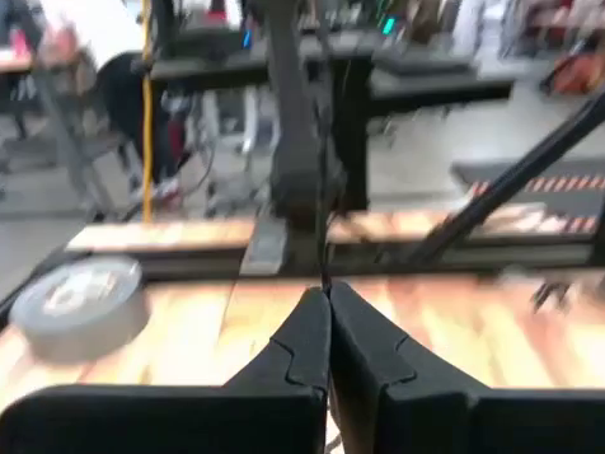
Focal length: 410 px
From where this photo was taken, how far away is the spot at (123, 319)?
(a) 73.7 cm (b) 43.1 cm
Answer:
b
From where this photo was taken, how far away is the spot at (481, 243)?
(a) 162.8 cm (b) 30.9 cm (c) 93.6 cm (d) 53.8 cm
Answer:
d
From where this photo was taken, how far away is the spot at (484, 118)?
(a) 195.8 cm (b) 95.3 cm (c) 826.6 cm (d) 402.3 cm
Answer:
d
From where this photo was taken, how far away is the spot at (380, 202)?
(a) 249.8 cm (b) 358.3 cm
Answer:
a
From where this photo was taken, how far away is the spot at (385, 60)?
(a) 91.3 cm (b) 23.3 cm (c) 46.1 cm
Answer:
a
From where this photo was taken, how far away is the spot at (115, 33)?
(a) 224.9 cm (b) 387.8 cm (c) 130.5 cm (d) 75.7 cm
Answer:
a
i need the depth for the spot at (397, 316)
(a) 44.8 cm (b) 92.2 cm (c) 189.7 cm
Answer:
a
how far is the spot at (397, 316) from the spot at (481, 243) in real life
(a) 35.6 cm (b) 17.4 cm (c) 72.5 cm
Answer:
b
